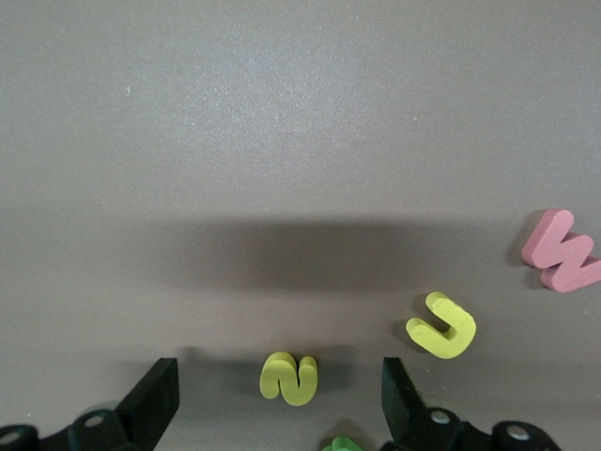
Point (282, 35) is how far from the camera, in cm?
Its depth is about 14.3 cm.
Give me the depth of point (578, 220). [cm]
15.3 cm or so.
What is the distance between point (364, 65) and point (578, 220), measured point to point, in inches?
~4.4 in
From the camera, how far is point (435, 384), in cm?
Close to 16.5 cm.
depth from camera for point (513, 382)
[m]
0.165 m.
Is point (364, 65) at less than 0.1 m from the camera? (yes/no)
No.
